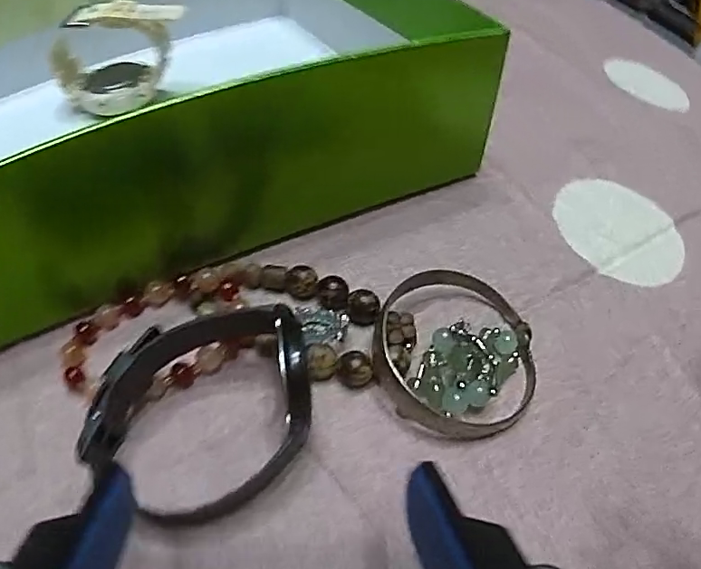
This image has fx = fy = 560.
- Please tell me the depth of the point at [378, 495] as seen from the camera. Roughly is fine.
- 155 mm
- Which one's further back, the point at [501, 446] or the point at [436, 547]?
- the point at [501, 446]
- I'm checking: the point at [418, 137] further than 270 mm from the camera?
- no
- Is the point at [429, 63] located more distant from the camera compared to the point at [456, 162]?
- no
